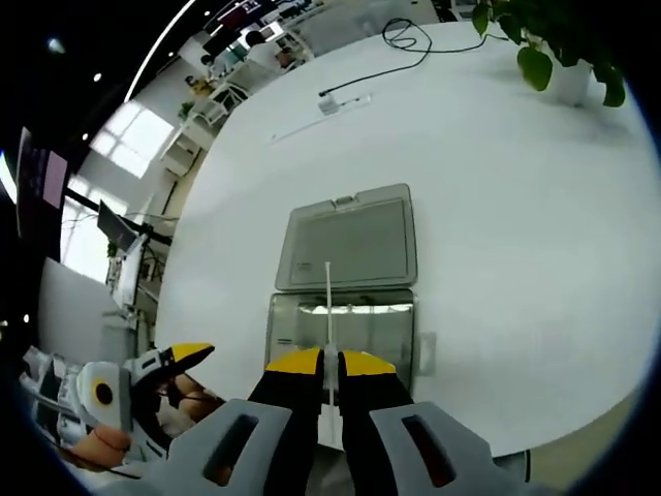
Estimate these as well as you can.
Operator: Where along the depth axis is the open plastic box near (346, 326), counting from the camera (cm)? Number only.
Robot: 23.9
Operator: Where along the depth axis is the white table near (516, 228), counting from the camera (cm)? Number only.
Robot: 17.5
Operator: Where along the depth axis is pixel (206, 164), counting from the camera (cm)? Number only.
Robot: 74.9
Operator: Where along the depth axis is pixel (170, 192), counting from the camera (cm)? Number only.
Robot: 384.4
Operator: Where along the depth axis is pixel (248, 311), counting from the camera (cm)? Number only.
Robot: 32.8
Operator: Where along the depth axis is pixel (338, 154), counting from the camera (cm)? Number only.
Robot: 35.0
